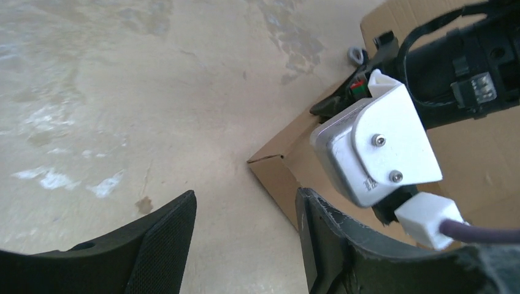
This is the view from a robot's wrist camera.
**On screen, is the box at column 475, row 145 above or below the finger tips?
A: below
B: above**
B: above

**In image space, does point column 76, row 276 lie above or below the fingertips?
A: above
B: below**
B: below

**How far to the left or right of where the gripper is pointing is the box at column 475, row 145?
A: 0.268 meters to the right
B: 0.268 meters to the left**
A: 0.268 meters to the right

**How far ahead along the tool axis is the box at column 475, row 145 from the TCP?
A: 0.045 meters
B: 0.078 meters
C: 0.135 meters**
C: 0.135 meters

